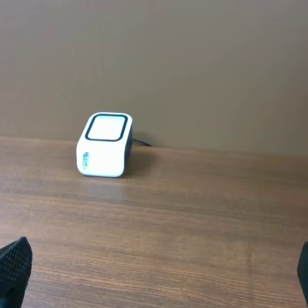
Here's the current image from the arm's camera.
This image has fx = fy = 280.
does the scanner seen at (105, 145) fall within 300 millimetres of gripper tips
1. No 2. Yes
1. No
